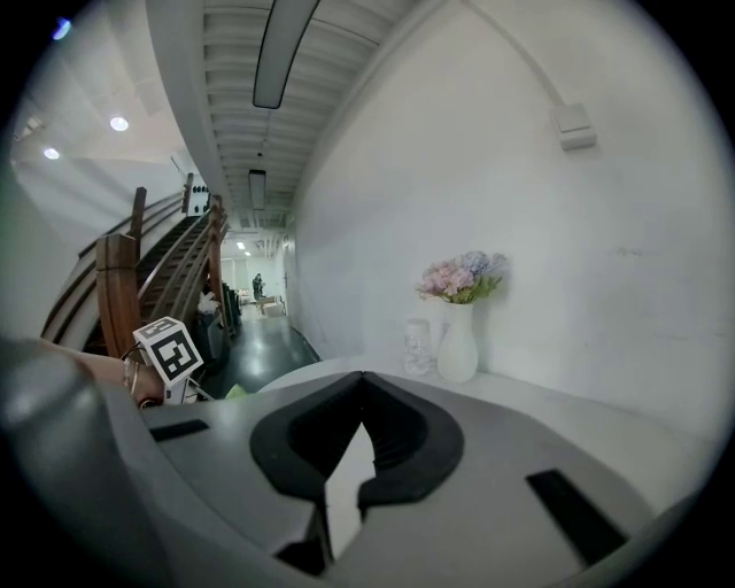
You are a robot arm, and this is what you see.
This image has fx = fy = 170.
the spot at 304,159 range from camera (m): 1.9
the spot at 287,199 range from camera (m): 2.9
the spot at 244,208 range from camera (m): 3.0
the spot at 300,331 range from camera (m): 2.9
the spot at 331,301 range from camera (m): 1.4
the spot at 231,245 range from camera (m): 3.4
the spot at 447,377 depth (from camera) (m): 0.4
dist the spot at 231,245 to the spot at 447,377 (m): 4.6
